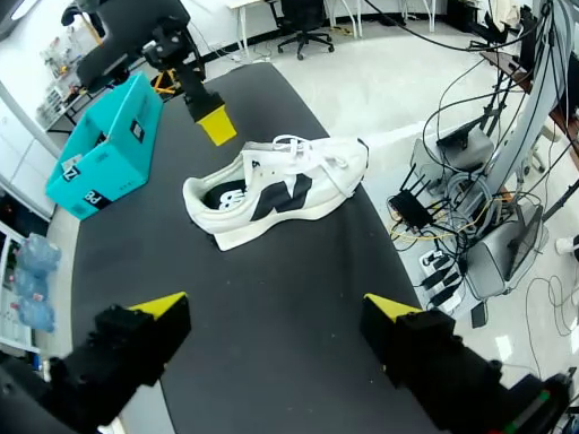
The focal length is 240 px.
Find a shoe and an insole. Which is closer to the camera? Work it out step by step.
Shoe: at (291, 178), depth ~ 32.4 cm
Insole: at (227, 194), depth ~ 36.6 cm
Comparison: 32.4 < 36.6
Answer: shoe
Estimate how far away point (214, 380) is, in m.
0.277
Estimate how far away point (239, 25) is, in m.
2.318
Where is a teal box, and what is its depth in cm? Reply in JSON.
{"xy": [112, 140], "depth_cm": 40.0}
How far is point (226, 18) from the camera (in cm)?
224.2
